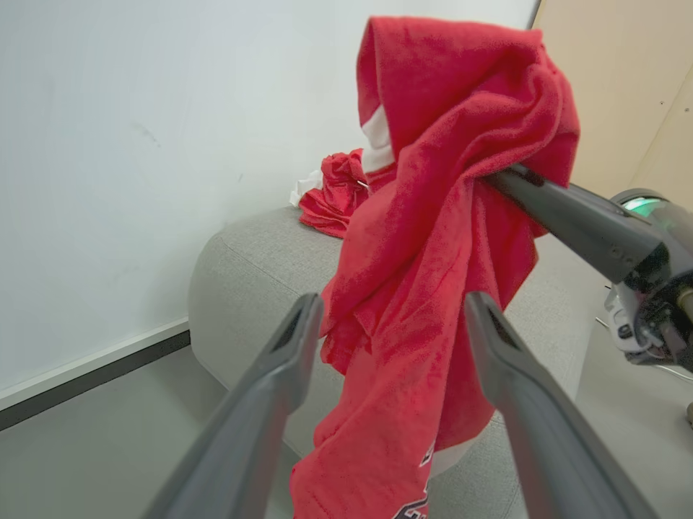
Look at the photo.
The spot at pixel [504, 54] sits 0.119 m from the camera.
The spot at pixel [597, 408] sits 0.828 m from the camera.
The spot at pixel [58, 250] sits 0.533 m from the camera.
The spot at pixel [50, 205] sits 0.503 m from the camera.
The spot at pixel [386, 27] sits 0.120 m from the camera.
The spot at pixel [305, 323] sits 0.095 m from the camera.
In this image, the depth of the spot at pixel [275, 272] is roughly 0.484 m.
